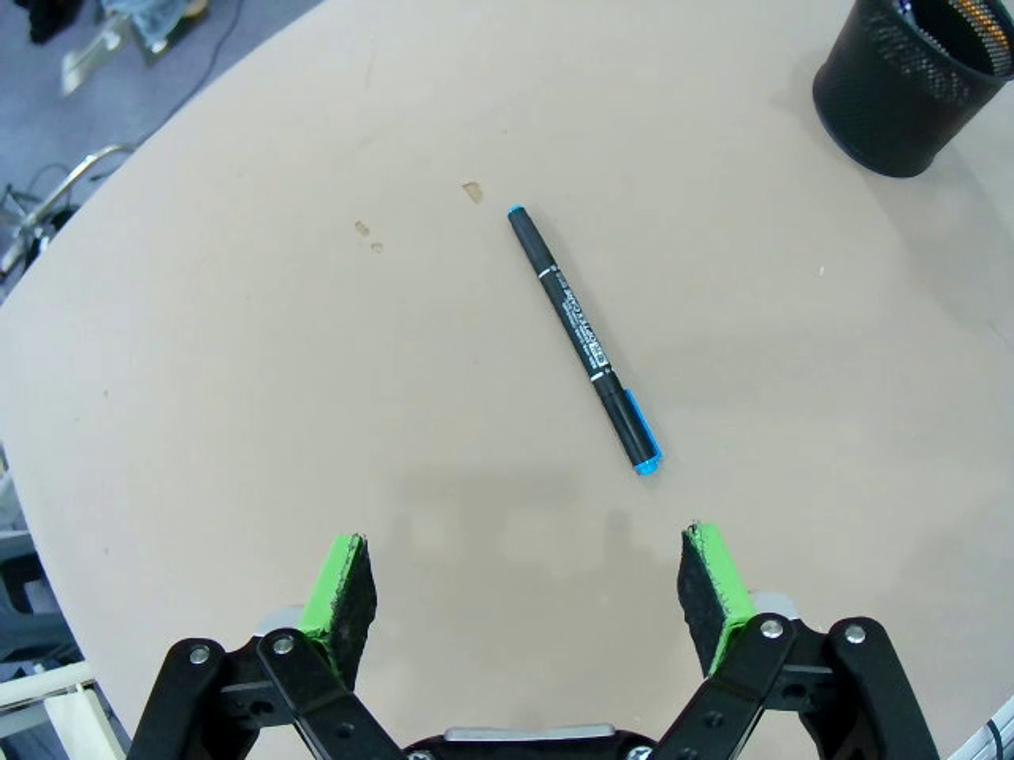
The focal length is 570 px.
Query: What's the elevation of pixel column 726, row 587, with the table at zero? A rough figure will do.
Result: It's 13 centimetres up.
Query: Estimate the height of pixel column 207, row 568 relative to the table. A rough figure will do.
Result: It's 0 centimetres up.
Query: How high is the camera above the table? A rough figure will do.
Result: The camera is at 25 centimetres.
